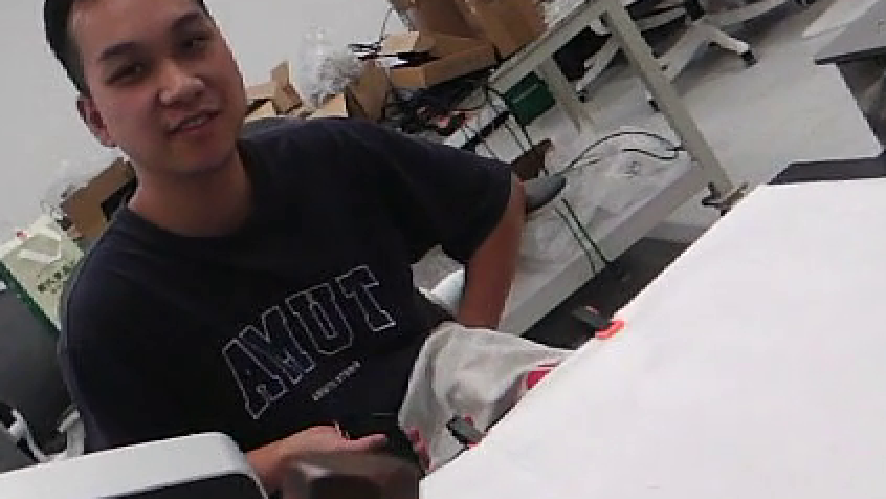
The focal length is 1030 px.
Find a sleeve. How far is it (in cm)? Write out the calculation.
Position in the image: (445, 193)
Opposite edges: (405, 235), (432, 142)
Apparent size = √((432 - 405)² + (235 - 142)²) = 97 px
Actual size ≈ 11.9 cm
Distance = focal length · actual size / apparent size = 1030 · 11.9 / 97 = 126.4 cm
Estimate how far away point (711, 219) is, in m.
2.39
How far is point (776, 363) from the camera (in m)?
0.56
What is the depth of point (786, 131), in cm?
241.5
